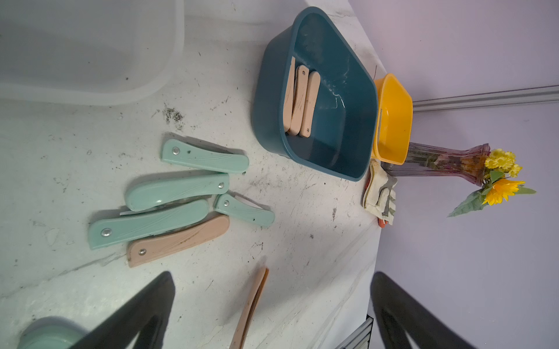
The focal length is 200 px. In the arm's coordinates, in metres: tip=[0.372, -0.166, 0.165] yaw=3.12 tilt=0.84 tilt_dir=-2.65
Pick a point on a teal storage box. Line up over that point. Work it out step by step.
Teal storage box: at (334, 151)
Where the gripper would land: (177, 217)
Error right in the picture ≈ 0.296 m
Error up in the picture ≈ 0.059 m
Picture right, in the arm's axes = (cos(yaw), sin(yaw)) = (cos(3.12), sin(3.12)) = (-1.000, 0.022)
Picture up, in the arm's axes = (-sin(yaw), cos(yaw)) = (-0.022, -1.000)
Move = error right × picture right + error up × picture up = 0.296 × (-1.000, 0.022) + 0.059 × (-0.022, -1.000) = (-0.297, -0.052) m
New position = tip + move = (0.372, -0.166) + (-0.297, -0.052) = (0.075, -0.218) m
Distance to move = √((-0.297)² + (-0.052)²) = 0.302 m
Lined up to begin with (within 0.02 m)? 0.302 ≥ 0.02, so no
